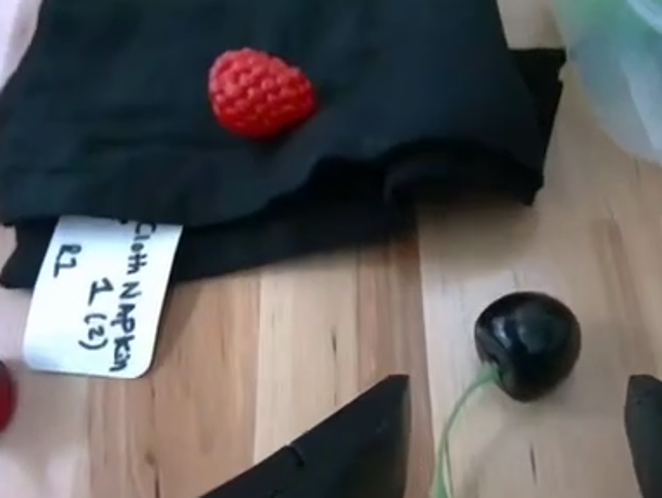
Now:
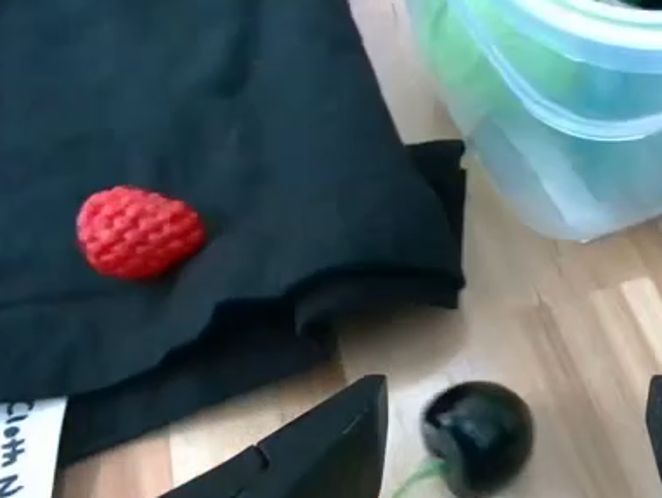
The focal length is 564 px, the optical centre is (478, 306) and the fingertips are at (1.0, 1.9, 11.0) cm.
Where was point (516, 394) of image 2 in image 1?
[568, 307]
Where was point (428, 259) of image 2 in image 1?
[511, 148]
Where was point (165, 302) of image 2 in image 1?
[273, 156]
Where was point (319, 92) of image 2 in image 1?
out of view
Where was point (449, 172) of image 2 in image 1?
[546, 79]
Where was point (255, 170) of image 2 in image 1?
[368, 48]
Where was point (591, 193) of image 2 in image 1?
out of view
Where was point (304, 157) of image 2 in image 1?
[412, 40]
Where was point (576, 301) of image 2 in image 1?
[646, 222]
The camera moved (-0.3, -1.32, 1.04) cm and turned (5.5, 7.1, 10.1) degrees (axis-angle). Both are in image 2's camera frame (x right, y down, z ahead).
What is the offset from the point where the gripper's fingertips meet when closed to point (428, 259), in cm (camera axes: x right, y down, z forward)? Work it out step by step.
Same point in image 1: (511, 148)
Lens distortion: small
Without the rotation = (511, 148) rotated by (-5.5, -7.1, -10.1) degrees = (418, 207)
Parallax in y = 207 - 259 = -52 px
Pixels from centre = 207 - 306 = -99 px
Depth = (focal length · move down - pixels from centre · move ahead) / parallax = (564 · (-1.32) - (-99) · 1.04) / (-52) = (-744.48 - (-102.96)) / (-52) = -641.52 / (-52) = 12.3 cm
Right of the camera = (x - centre x) · depth / focal length = (428 - 478) · 12.3 / 564 = -1.1 cm
Down from the camera = (y - centre y) · depth / focal length = (259 - 306) · 12.3 / 564 = -1.0 cm
Offset = (right, down, depth) - fingertips = (-1.1, -1.0, 12.3) - (1.0, 1.9, 11.0) = (-2.1, -2.9, 1.3) cm
Is that point where the fingertips would close? no
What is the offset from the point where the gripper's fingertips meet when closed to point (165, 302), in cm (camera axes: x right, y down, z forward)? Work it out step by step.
Same point in image 1: (273, 156)
Lens distortion: small
Without the rotation = (273, 156) rotated by (-5.5, -7.1, -10.1) degrees = (175, 251)
Parallax in y = 251 - 302 = -51 px
Pixels from centre = 251 - 306 = -55 px
Depth = (focal length · move down - pixels from centre · move ahead) / parallax = (564 · (-1.32) - (-55) · 1.04) / (-51) = (-744.48 - (-57.2)) / (-51) = -687.28 / (-51) = 13.5 cm
Right of the camera = (x - centre x) · depth / focal length = (165 - 478) · 13.5 / 564 = -7.5 cm
Down from the camera = (y - centre y) · depth / focal length = (302 - 306) · 13.5 / 564 = -0.1 cm
Offset = (right, down, depth) - fingertips = (-7.5, -0.1, 13.5) - (1.0, 1.9, 11.0) = (-8.5, -2.0, 2.5) cm
Is that point where the fingertips would close? no
